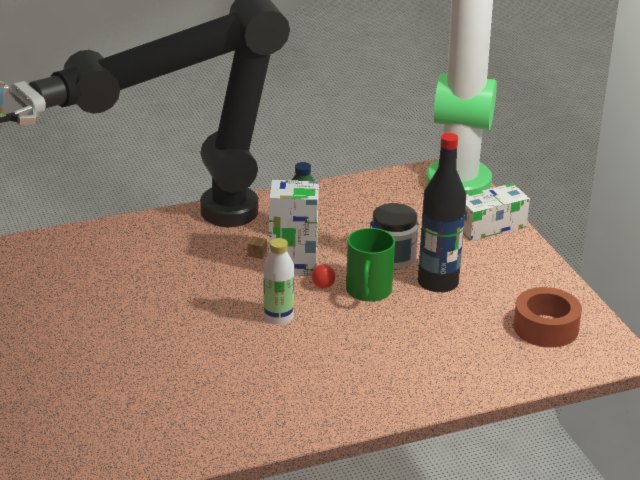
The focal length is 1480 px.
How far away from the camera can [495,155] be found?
4.839m

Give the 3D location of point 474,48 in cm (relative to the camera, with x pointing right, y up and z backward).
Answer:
(29.0, 36.0, -278.1)

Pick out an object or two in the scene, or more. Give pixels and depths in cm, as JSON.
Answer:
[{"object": "mug", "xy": [370, 264], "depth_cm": 261.7}, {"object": "box", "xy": [495, 212], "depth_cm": 282.6}]

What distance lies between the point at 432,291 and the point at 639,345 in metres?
0.381

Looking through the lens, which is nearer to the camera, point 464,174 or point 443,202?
point 443,202

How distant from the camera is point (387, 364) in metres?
2.505

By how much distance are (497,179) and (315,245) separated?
210.9 cm

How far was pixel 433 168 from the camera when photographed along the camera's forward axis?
300.2 cm

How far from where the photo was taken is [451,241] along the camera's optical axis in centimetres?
263.3

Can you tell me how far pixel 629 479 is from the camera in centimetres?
340.5

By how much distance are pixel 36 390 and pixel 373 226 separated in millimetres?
693

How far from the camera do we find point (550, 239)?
173.77 inches

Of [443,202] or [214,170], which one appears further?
[214,170]

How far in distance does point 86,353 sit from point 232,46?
62.3 cm

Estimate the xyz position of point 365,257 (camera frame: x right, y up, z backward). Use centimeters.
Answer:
(8.0, -3.1, -261.1)

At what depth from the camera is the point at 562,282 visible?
107.34 inches

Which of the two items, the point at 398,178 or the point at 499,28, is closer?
the point at 398,178

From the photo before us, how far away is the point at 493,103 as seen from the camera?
2.908 metres
